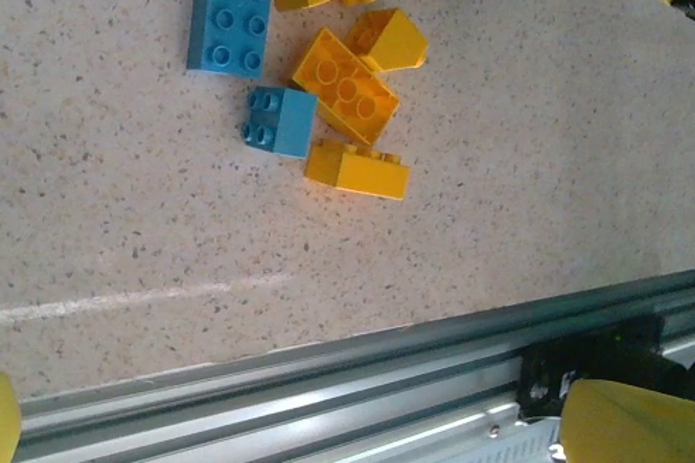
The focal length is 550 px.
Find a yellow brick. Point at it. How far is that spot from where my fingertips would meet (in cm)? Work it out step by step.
Where the fingertips would meet: pixel (287, 405), depth ≈ 9.3 cm
Yellow brick: pixel (344, 167), depth ≈ 28.6 cm
Ahead = object depth − fingertip depth = 28.6 − 9.3 = 19.3 cm
Right of the fingertips ≈ 3.2 cm
Down from the fingertips ≈ -5.3 cm
Straight-line distance = √(ahead² + right² + down²) = √(19.3² + 3.2² + (-5.3)²) = 20.3 cm
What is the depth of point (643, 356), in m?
0.452
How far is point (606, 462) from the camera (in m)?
0.081
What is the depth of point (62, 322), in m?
0.264
